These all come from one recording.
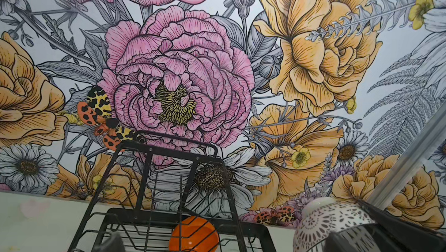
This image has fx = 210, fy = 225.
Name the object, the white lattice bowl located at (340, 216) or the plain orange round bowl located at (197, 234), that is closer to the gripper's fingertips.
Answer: The white lattice bowl
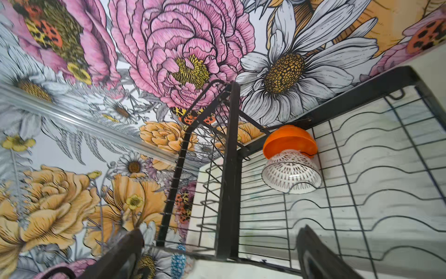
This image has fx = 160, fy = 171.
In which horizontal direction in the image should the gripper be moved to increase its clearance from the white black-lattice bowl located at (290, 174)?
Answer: Left
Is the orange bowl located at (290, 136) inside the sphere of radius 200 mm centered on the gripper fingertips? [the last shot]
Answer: No
